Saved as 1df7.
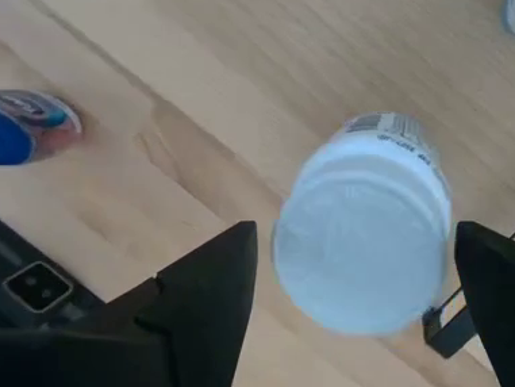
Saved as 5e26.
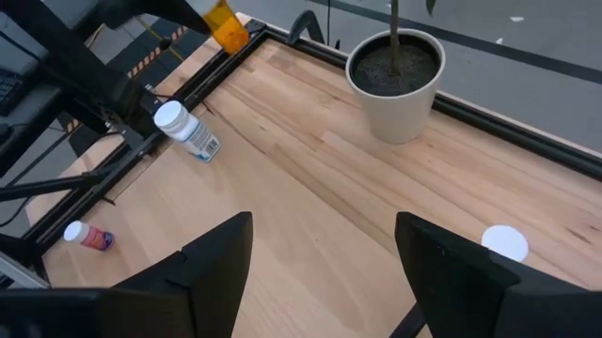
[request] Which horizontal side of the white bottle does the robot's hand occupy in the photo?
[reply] right
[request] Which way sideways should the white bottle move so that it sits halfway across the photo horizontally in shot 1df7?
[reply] left
